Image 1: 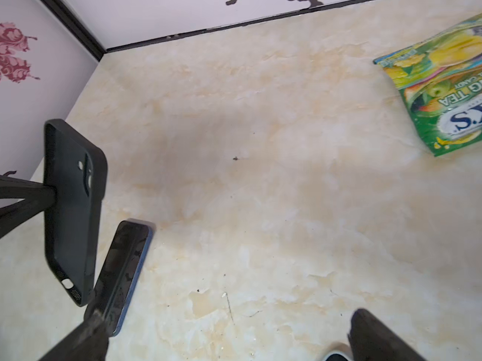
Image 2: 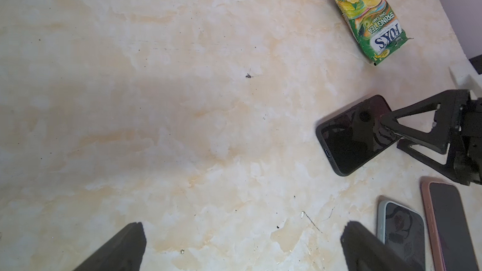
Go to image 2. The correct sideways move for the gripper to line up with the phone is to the right.
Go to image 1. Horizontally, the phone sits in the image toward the left.
